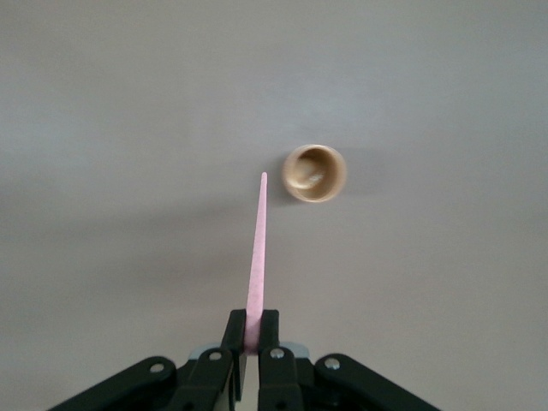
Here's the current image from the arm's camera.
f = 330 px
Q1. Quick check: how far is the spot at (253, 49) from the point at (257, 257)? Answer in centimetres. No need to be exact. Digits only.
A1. 45

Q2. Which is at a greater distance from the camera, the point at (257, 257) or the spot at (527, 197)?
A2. spot at (527, 197)

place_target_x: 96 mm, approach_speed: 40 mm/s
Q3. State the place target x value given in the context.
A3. The place target x value is 96 mm.

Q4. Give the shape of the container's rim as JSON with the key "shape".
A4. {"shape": "round"}

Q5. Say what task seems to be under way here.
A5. The gripper seems to be moving the object it holds towards the small container, perhaps to put it inside.

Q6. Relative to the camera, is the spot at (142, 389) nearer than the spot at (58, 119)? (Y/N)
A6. Y.

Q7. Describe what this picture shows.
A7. A black gripper holds a thin, pink, tapered object near a small, round, tan container on a plain grey surface.

